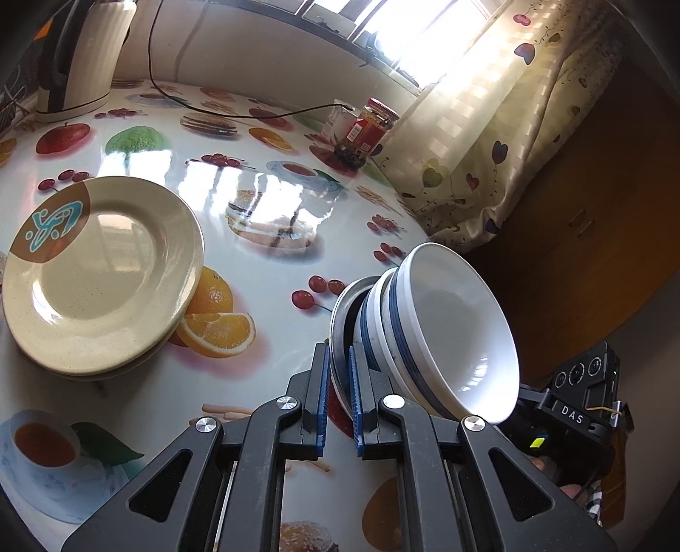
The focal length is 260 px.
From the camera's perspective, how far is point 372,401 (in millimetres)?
79

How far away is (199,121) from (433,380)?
42.3 centimetres

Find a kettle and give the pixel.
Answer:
(81,55)

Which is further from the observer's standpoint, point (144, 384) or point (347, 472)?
point (347, 472)

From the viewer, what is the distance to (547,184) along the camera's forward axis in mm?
723

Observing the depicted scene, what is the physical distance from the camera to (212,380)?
5.44 inches

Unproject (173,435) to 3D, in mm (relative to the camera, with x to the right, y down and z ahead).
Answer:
(-90, 83, 105)

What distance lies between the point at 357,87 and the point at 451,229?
44.2cm

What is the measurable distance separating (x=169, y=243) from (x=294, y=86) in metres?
0.543

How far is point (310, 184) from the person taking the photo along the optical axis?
33.4 cm

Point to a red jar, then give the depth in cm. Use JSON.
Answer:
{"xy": [370, 128], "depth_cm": 39.6}

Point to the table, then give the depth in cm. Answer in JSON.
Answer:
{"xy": [272, 204], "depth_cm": 26.6}

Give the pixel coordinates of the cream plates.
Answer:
[102, 276]

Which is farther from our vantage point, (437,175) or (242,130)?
(437,175)

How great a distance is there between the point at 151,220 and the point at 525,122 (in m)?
0.720

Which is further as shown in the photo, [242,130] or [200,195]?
[242,130]

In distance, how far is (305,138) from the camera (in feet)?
1.454

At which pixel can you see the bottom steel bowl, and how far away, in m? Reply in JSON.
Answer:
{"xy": [340, 314], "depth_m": 0.140}

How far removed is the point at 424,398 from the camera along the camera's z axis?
104 millimetres

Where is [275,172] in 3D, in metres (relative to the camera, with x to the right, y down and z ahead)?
(-0.081, -0.146, 0.309)

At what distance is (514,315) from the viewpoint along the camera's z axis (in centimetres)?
86.2

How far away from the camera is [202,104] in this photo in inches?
13.10
